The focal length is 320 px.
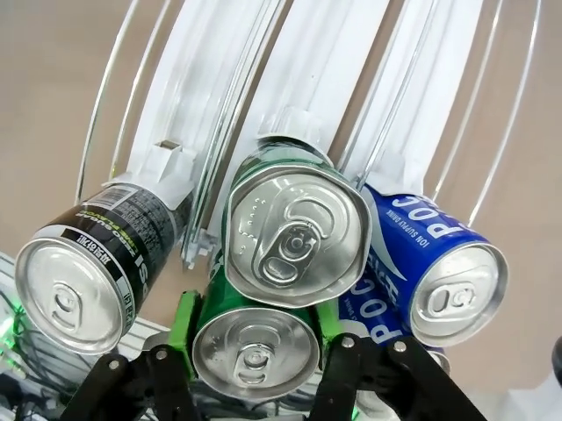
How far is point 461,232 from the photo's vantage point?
0.117 meters

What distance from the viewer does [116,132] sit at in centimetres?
21.7

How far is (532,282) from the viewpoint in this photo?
0.295 meters

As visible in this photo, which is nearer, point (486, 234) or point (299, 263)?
point (299, 263)

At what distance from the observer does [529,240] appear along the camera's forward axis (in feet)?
0.901

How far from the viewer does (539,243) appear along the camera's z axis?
27.7cm

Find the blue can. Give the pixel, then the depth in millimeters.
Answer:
(439, 272), 111 millimeters

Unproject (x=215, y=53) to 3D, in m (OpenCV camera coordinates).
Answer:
(-0.046, -0.115, 0.198)

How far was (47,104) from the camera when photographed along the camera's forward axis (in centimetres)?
20.3

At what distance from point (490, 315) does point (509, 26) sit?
26.4cm

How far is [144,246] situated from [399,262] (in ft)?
0.359

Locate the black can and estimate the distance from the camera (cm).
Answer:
(75, 281), 9.9 cm

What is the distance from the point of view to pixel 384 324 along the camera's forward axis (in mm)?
144

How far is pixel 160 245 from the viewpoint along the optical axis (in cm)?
14.7

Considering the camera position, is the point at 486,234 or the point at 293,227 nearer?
the point at 293,227

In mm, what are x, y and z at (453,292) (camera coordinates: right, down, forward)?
(69, 30, 112)

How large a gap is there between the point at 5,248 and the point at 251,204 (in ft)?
1.024

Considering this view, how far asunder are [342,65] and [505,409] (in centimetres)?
169.3

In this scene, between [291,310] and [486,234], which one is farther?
[486,234]

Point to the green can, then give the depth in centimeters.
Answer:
(255, 350), 11.0 centimeters
